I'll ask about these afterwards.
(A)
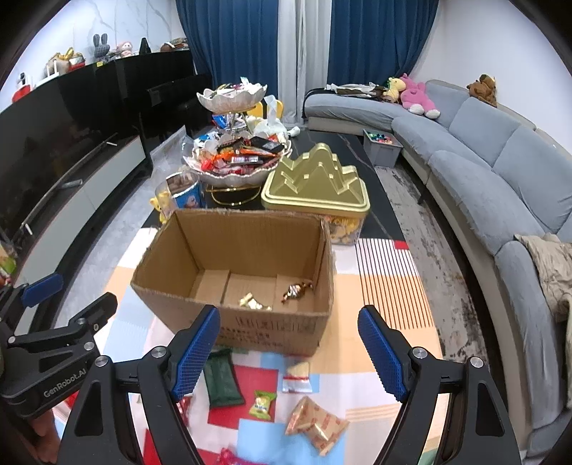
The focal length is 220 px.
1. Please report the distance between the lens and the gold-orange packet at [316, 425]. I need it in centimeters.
20.7
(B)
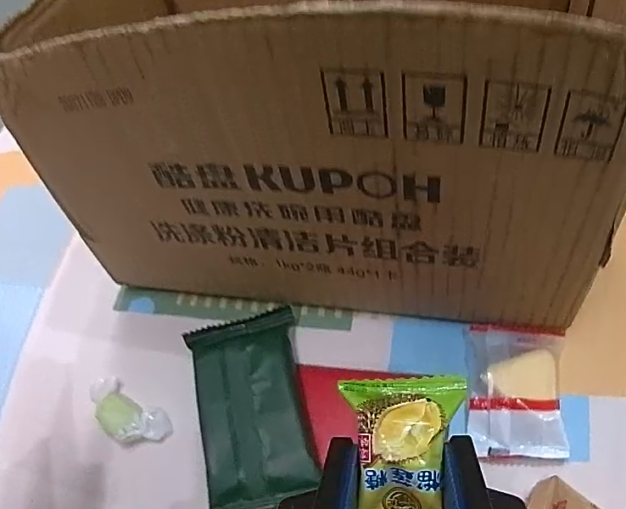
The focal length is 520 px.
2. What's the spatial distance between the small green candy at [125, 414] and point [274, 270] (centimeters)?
10.0
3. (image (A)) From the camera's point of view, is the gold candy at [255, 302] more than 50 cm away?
No
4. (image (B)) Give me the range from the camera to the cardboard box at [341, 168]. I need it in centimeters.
16.4
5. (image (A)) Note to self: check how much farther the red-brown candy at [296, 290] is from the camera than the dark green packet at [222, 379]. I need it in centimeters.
8.7
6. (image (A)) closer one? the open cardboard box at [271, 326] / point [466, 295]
open cardboard box at [271, 326]
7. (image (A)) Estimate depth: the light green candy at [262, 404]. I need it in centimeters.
24.9
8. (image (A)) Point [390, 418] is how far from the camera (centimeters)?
23.3
